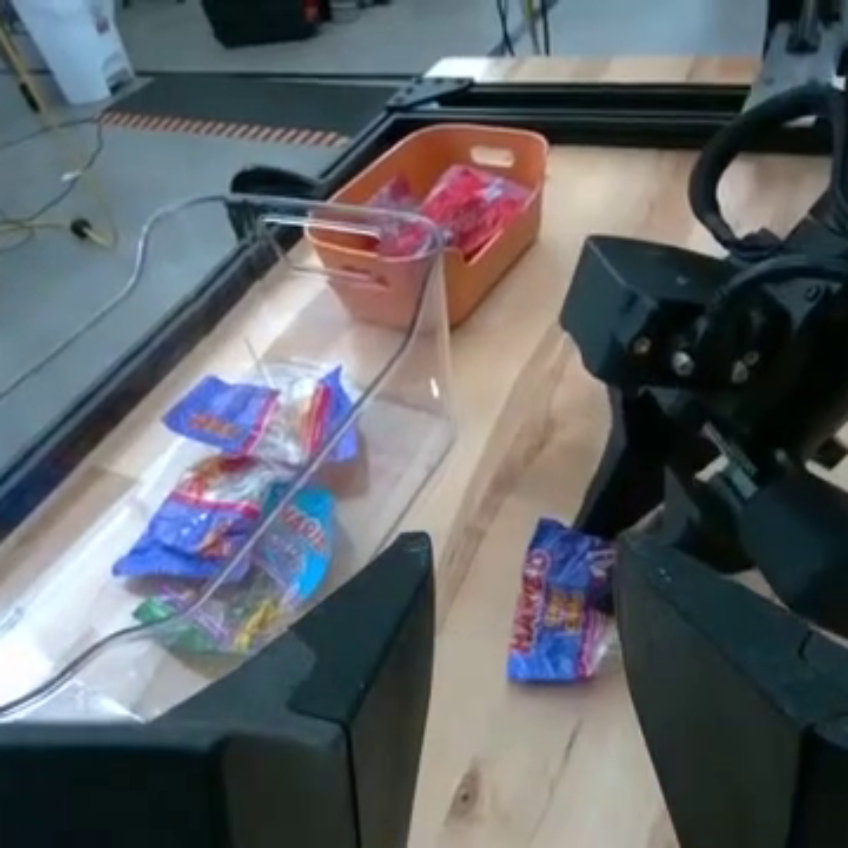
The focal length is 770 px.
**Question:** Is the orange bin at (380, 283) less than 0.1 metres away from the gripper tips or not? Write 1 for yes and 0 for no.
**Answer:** 0

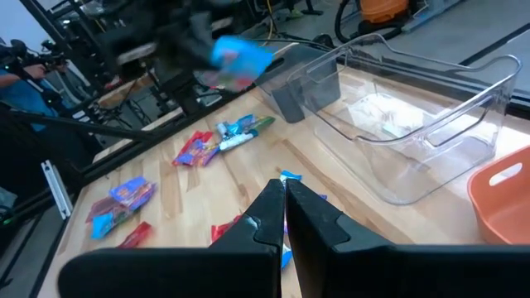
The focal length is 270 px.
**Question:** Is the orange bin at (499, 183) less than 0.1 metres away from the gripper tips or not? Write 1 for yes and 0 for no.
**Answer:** 0

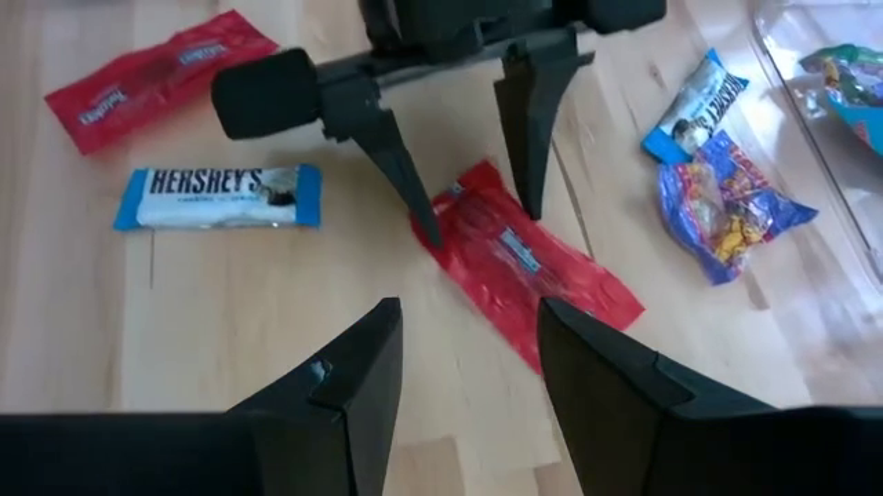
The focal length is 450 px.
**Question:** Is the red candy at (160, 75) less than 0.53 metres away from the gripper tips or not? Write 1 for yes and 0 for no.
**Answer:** 1

